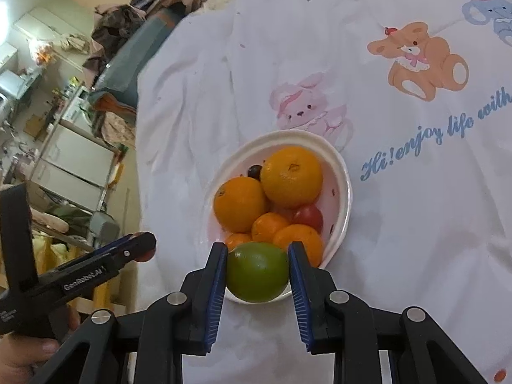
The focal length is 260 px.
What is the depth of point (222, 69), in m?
0.487
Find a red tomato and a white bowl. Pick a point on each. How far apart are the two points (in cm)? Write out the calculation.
Red tomato: at (308, 215), depth ~ 23.2 cm
White bowl: at (334, 201), depth ~ 24.1 cm
Offset across the image ~ 2.9 cm
Depth offset = 24.1 - 23.2 = 0.9 cm
Distance = sqrt(offset across the image**2 + depth offset**2) = sqrt(2.9**2 + 0.9**2) = 3.0 cm
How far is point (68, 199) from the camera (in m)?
1.944
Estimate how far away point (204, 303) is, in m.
0.078
